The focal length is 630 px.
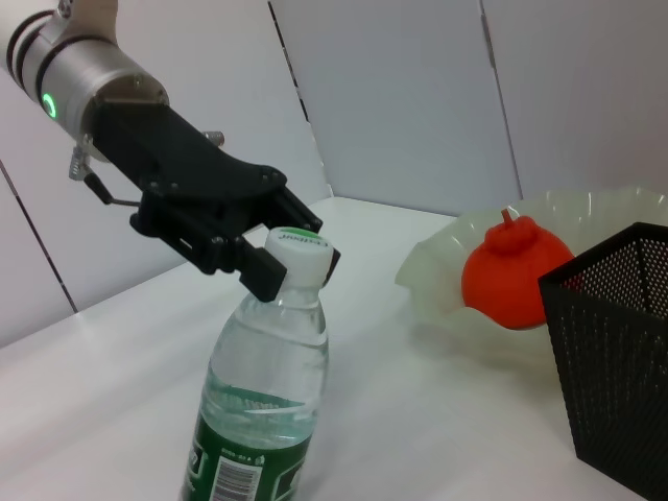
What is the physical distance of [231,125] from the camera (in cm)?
88.3

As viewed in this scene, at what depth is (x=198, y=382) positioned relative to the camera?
1.807ft

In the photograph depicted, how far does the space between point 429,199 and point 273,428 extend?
0.508 metres

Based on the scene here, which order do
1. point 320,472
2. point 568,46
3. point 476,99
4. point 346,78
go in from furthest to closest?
point 346,78
point 476,99
point 568,46
point 320,472

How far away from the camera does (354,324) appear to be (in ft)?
1.848

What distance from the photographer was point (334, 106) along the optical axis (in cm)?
85.7

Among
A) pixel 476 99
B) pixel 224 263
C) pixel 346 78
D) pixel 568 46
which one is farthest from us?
pixel 346 78

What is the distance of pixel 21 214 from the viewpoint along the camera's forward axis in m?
0.795

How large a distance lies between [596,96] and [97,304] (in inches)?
25.40

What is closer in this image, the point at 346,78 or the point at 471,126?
the point at 471,126

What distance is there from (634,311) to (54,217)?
739 millimetres

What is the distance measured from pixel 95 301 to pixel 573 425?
69.2 cm

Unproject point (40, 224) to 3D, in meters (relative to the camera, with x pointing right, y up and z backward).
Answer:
(-0.380, 0.034, -0.806)

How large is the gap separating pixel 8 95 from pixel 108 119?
513 mm

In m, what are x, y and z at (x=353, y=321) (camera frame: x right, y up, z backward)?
(0.011, -0.063, -0.568)

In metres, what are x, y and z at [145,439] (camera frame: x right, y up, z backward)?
(-0.151, -0.145, -0.492)

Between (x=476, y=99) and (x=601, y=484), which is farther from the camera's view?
(x=476, y=99)

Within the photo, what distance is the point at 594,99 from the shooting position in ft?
1.680

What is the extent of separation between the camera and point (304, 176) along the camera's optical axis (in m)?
0.953

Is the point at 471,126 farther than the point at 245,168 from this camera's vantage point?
Yes

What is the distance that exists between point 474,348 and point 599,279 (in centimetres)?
15.3

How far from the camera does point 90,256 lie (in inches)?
33.18

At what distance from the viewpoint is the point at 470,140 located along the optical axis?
0.658 meters
